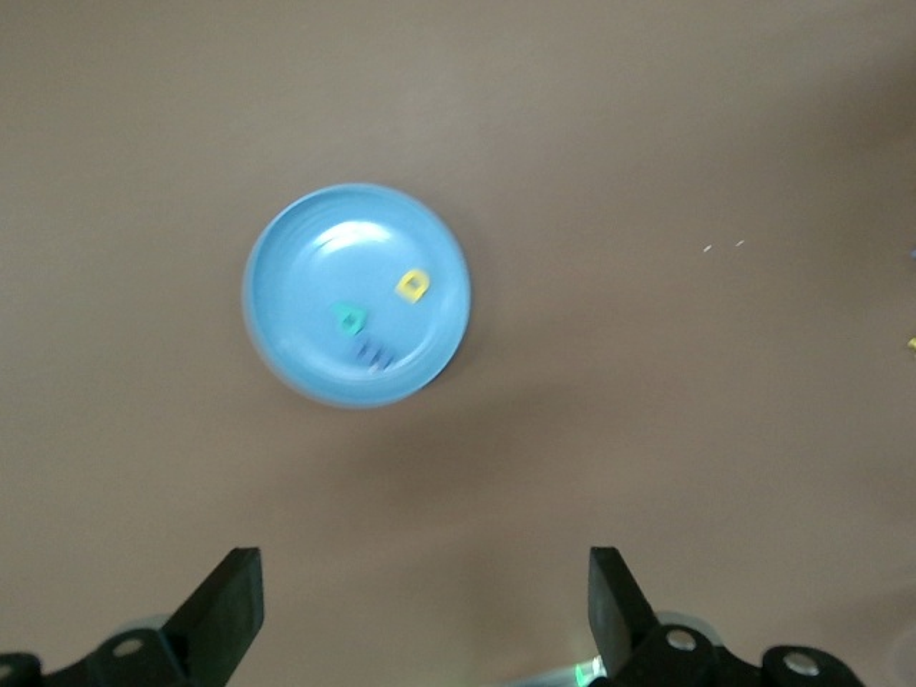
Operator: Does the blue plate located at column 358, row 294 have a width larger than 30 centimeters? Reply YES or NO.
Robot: NO
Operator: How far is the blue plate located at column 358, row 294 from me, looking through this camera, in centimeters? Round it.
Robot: ~51 centimeters
